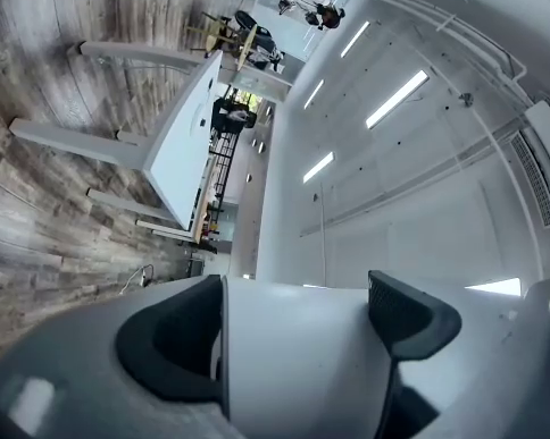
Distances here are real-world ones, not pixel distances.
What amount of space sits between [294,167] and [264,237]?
7.910 ft

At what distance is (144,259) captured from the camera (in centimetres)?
207.6

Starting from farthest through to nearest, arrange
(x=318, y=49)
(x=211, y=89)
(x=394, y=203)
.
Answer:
(x=318, y=49) → (x=394, y=203) → (x=211, y=89)

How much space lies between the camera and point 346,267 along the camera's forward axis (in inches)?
117.72

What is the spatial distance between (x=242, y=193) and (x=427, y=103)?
223.98 inches

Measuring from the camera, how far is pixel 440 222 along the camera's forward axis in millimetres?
1546

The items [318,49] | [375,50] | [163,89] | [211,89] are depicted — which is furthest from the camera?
[318,49]

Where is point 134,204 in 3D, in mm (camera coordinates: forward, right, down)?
(890, -841, -61)

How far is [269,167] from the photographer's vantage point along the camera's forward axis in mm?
4871

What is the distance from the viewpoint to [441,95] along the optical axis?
145.9cm

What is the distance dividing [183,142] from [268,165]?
15.079 ft

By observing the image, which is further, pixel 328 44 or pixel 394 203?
pixel 328 44

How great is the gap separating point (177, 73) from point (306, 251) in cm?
426.4

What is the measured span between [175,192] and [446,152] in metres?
2.867

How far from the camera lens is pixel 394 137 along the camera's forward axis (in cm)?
237.4

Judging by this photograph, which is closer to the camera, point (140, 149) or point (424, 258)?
point (140, 149)

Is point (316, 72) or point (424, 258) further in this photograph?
point (316, 72)

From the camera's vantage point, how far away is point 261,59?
1.925m

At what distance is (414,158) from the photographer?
2.006 metres

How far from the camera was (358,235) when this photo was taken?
2.851m

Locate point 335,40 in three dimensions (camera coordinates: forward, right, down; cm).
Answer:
(309.8, 164.0, -506.3)

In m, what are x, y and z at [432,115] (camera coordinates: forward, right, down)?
(1.661, 2.367, -1.504)

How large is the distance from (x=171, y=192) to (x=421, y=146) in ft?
9.911
